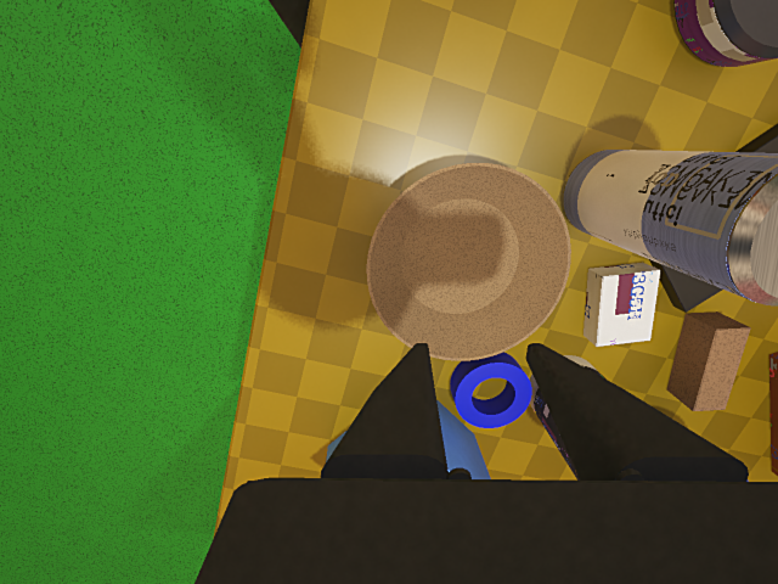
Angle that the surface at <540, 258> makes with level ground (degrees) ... 50°
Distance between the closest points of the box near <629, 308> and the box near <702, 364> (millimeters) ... 37 mm
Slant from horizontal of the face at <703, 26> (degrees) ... 90°
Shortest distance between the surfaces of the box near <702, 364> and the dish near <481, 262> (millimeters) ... 114 mm
